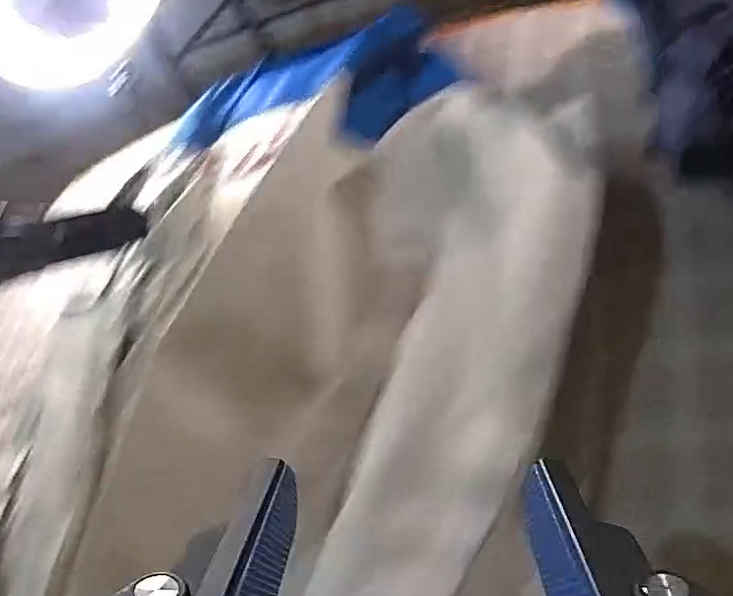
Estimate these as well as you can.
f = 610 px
**how far pixel [640, 462] from pixel [205, 469]
(Unit: inches) Number only.**
8.8

**Pixel [255, 219] or pixel [106, 329], which one's closer?**
pixel [255, 219]

**which is deeper pixel [191, 214] or pixel [594, 455]**
pixel [191, 214]

**Assess if pixel [640, 462] is at a larger distance from the camera than pixel [284, 282]. (Y/N)**
N

